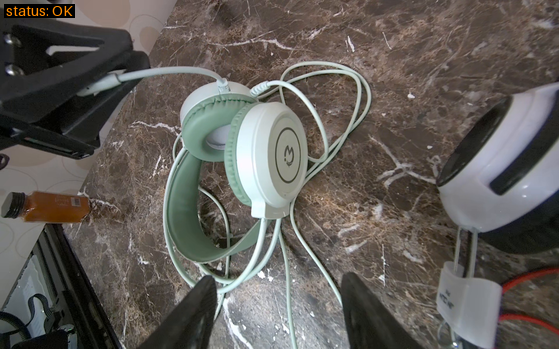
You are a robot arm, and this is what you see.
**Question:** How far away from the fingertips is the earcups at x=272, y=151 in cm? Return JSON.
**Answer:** {"result_cm": 9.2}

